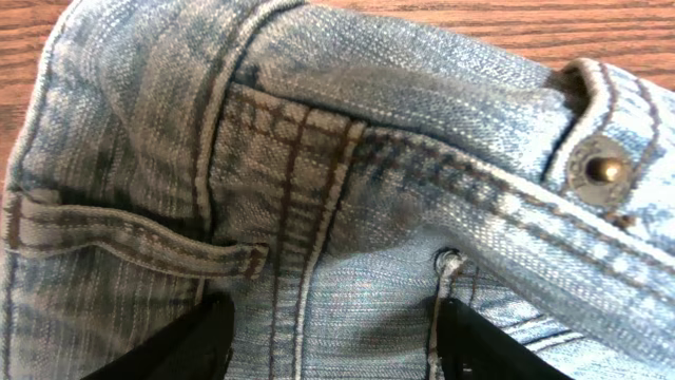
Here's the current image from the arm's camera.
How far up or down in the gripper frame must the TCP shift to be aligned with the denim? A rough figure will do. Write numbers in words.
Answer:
Four centimetres up
